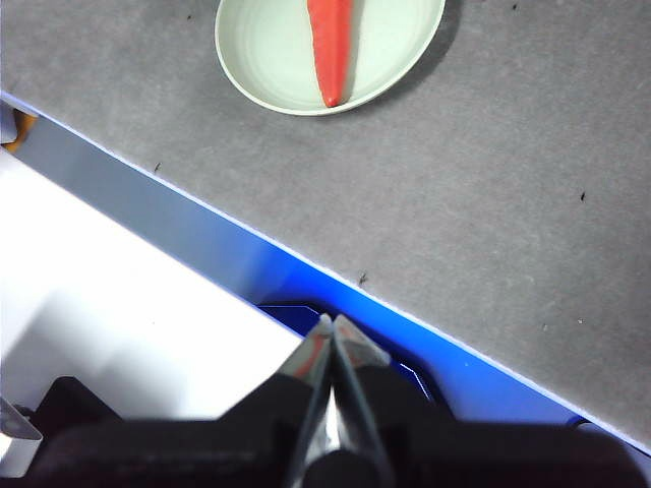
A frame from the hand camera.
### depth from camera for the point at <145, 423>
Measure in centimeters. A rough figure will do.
6 centimeters or so.

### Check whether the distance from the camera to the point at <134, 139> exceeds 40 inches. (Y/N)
N

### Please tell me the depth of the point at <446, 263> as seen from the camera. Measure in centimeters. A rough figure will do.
About 33 centimeters.

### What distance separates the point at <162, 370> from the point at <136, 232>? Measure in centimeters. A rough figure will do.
Around 13 centimeters, point to point.

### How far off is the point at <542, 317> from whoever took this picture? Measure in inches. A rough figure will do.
Around 12 inches.

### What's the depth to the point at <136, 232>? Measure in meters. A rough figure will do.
0.42 meters.

